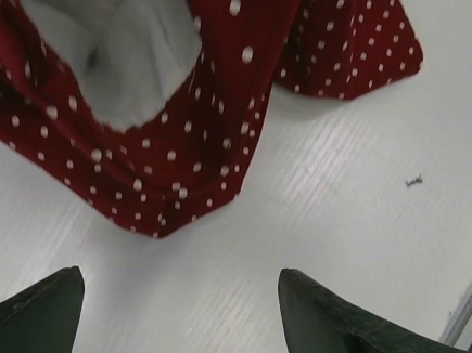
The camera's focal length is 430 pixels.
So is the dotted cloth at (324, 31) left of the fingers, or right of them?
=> Right
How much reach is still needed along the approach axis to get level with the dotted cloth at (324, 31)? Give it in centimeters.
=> ~13.0 centimeters
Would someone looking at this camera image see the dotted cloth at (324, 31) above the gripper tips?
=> Yes
